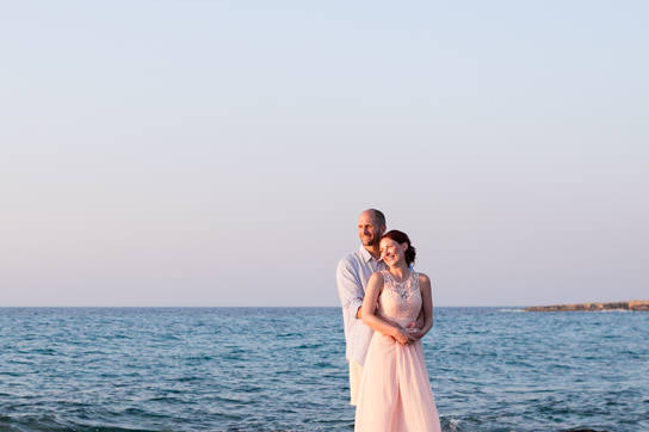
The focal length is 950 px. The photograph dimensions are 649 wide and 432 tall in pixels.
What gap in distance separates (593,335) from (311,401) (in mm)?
37169

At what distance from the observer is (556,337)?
5145 cm

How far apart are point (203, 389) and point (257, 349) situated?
15826 mm

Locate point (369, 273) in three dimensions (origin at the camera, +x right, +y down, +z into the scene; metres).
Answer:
(0.41, 0.55, 8.94)

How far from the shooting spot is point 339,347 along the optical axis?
123ft

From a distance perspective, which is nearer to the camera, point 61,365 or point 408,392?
point 408,392

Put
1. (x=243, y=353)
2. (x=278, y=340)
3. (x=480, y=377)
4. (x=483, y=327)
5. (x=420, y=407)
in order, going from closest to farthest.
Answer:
(x=420, y=407) < (x=480, y=377) < (x=243, y=353) < (x=278, y=340) < (x=483, y=327)

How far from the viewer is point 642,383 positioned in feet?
78.1

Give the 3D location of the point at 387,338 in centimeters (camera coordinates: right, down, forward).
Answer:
(53, 106, 824)

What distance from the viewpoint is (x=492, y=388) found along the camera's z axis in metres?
22.2

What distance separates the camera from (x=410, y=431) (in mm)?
8232

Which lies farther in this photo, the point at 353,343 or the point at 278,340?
the point at 278,340

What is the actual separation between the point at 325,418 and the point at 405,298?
8.91 m

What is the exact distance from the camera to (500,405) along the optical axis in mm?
19064

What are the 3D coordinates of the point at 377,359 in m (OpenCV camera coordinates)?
(0.45, 1.25, 8.27)

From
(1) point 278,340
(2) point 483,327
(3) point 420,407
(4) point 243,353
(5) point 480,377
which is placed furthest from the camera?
(2) point 483,327

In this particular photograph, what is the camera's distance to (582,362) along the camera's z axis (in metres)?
30.9

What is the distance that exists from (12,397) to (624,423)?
37.8 ft

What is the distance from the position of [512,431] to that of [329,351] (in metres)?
20.2

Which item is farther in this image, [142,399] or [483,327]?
[483,327]

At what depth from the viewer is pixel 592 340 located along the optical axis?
4668 centimetres

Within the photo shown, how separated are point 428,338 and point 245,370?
23644mm

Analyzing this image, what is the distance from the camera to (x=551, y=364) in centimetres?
2981
